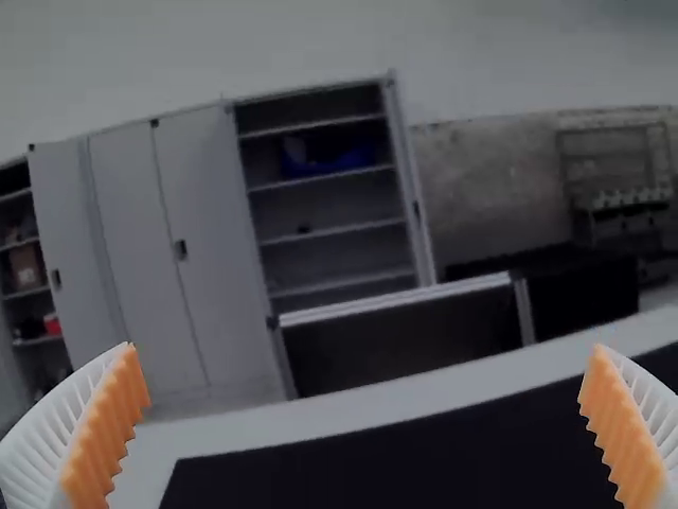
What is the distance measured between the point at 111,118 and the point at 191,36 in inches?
31.74

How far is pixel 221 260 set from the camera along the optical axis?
3.517 metres

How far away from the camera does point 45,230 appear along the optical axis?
299.5 centimetres

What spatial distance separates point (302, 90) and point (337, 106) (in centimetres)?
29.5

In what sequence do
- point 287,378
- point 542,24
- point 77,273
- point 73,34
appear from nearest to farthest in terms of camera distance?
point 287,378 < point 77,273 < point 73,34 < point 542,24

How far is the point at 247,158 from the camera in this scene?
3.866 meters

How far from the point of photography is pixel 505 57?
406.0 centimetres

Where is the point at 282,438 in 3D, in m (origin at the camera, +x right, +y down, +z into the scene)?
(-0.154, 0.305, 0.984)

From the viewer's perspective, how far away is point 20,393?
11.442 feet

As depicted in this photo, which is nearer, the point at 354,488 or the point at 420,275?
the point at 354,488

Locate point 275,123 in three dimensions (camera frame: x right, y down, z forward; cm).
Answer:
(-63.7, -96.0, 383.1)

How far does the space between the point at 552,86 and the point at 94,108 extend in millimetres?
3434

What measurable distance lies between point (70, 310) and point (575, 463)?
323.0cm

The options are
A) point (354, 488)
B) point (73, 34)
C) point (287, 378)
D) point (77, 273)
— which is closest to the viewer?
point (354, 488)

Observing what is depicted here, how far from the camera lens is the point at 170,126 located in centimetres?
339.8

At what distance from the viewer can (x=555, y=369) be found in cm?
108.0

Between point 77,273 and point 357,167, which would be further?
point 357,167

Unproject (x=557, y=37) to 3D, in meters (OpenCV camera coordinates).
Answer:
(1.489, -1.801, 4.085)

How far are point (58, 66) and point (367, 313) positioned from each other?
3350 millimetres

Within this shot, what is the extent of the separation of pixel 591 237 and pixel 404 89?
68.20 inches

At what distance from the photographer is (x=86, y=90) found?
358.5 centimetres

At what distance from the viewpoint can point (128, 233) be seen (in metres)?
3.461

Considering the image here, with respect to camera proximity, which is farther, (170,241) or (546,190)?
(546,190)
